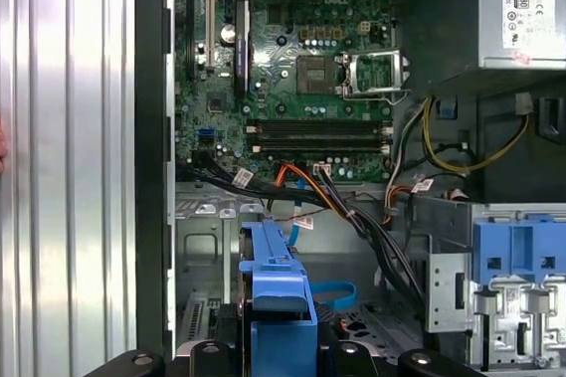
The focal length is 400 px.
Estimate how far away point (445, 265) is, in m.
0.299
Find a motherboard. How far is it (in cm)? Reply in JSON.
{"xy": [287, 62], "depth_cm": 43.6}
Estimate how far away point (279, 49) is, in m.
0.435
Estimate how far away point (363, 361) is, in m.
0.105
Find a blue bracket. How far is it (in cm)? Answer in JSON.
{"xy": [283, 339], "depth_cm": 12.4}
